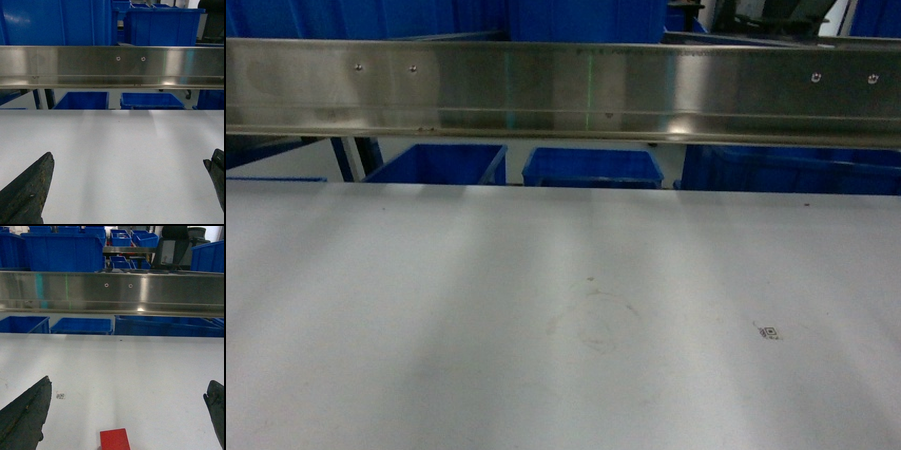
In terms of distance to the camera, between the tiny square sticker at (60, 396) and the little red magnetic block at (114, 439) the larger belongs to the tiny square sticker.
In terms of distance to the camera, between the spot at (68, 415) and the spot at (28, 423) the larger belongs to the spot at (68, 415).
In terms of distance to the camera, between the spot at (150, 401) and the spot at (215, 372) the larger belongs to the spot at (215, 372).
In terms of distance to the camera, between the spot at (195, 264) and the spot at (145, 342) the larger belongs to the spot at (195, 264).
In camera coordinates, the spot at (81, 420) has a depth of 11.7 inches.
